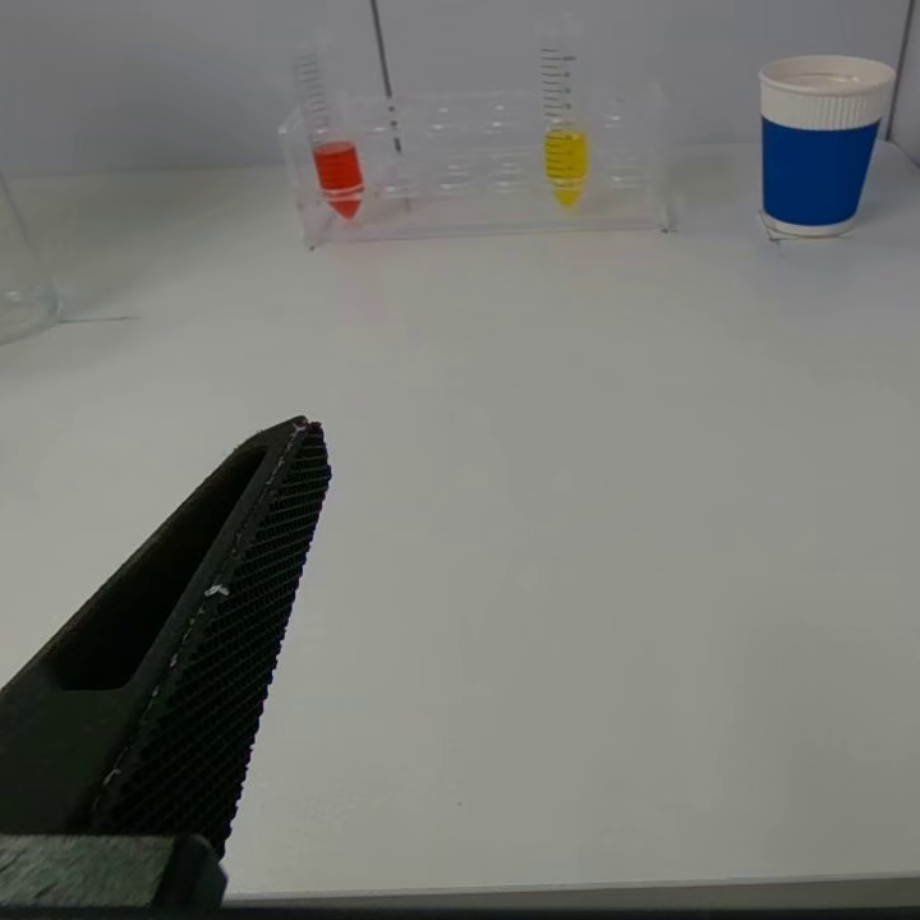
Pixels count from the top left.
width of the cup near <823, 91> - 6.4 cm
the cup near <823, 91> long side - 11.0 cm
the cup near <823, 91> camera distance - 45.8 cm
